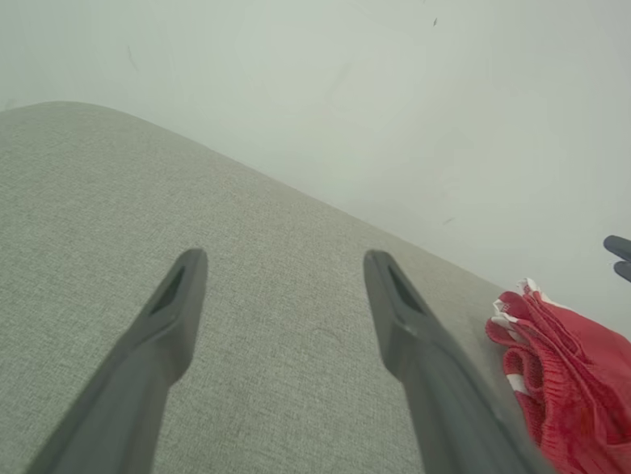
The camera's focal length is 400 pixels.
Can you measure the garment near [595, 395] to the point at [291, 311] in millimeters? A rough figure will do.
205
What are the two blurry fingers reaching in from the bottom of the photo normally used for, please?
Gripping and picking up objects.
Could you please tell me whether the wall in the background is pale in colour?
Yes, it is pale.
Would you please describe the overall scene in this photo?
A grey, fabric-like surface fills much of the view, with a plain pale wall behind it. A crumpled red cloth item with white trim lies at the lower right, and part of a dark object enters from the right edge. Two blurry gripper fingers reach in from the bottom.
what depth is the garment near [595, 395] at
Use millimeters. A rough figure will do.
276
